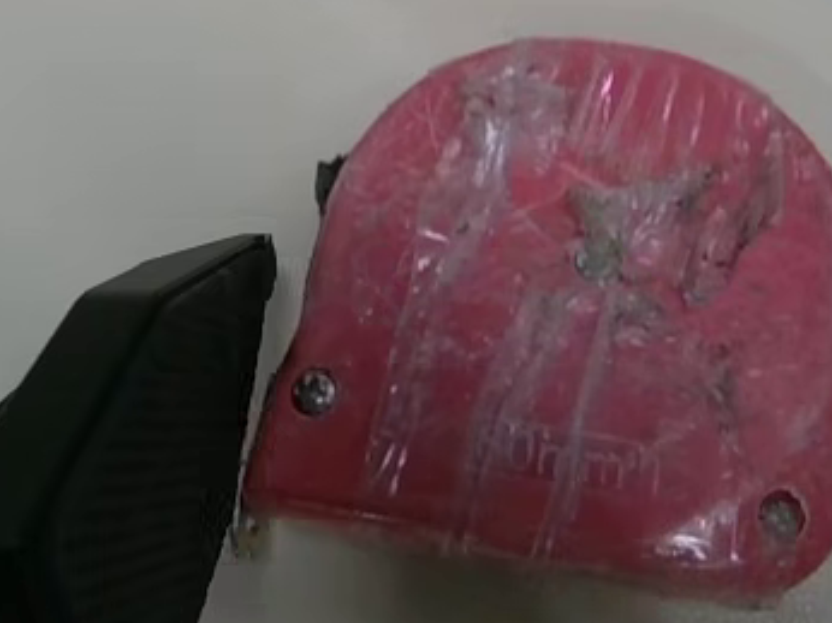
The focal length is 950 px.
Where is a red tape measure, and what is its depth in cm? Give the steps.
Location: (571, 301)
Opposite edges: (534, 561), (629, 46)
Size in the image = √((629 - 534)² + (561 - 46)²) = 524 px
Physical size ≈ 5.0 cm
Depth = focal length × physical size / size in the image = 950 × 5.0 / 524 = 9.1 cm
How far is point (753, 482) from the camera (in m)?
0.078
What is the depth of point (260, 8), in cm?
12.1
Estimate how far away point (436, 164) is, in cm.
9.1
